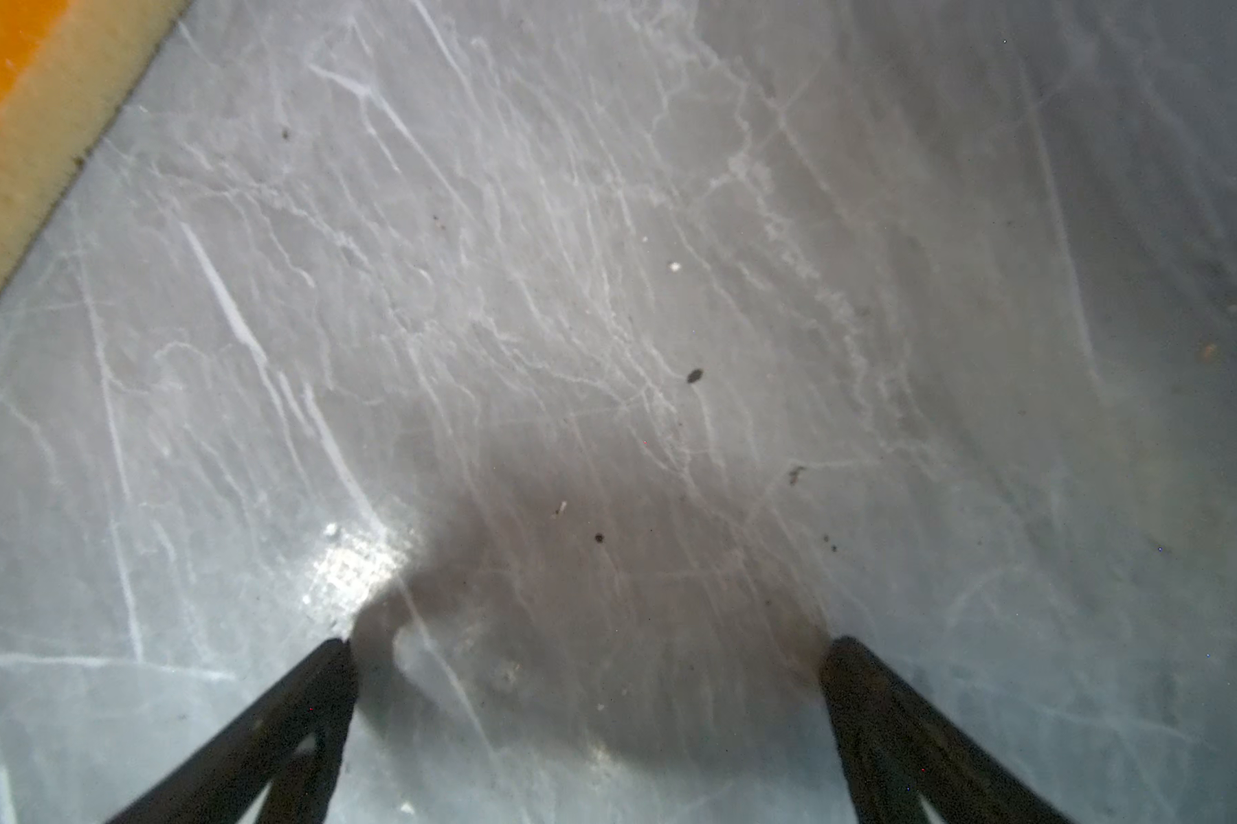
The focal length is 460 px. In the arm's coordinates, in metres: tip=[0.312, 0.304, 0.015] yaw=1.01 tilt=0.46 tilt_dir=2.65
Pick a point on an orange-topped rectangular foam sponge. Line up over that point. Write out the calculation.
Orange-topped rectangular foam sponge: at (49, 61)
Where the gripper would land: (590, 652)
Gap right in the image ≈ -0.096 m
Gap up in the image ≈ 0.107 m
Image right, in the arm's axes = (cos(yaw), sin(yaw)) = (cos(1.01), sin(1.01)) = (0.532, 0.847)
Image up, in the arm's axes = (-sin(yaw), cos(yaw)) = (-0.847, 0.532)
Move = gap right · image right + gap up · image up = -0.096 · (0.532, 0.847) + 0.107 · (-0.847, 0.532) = (-0.142, -0.024) m
Goal = tip + move = (0.312, 0.304) + (-0.142, -0.024) = (0.170, 0.280) m
Length of the move = √((-0.142)² + (-0.024)²) = 0.144 m
Lined up already (within 0.02 m)? 0.144 ≥ 0.02, so no
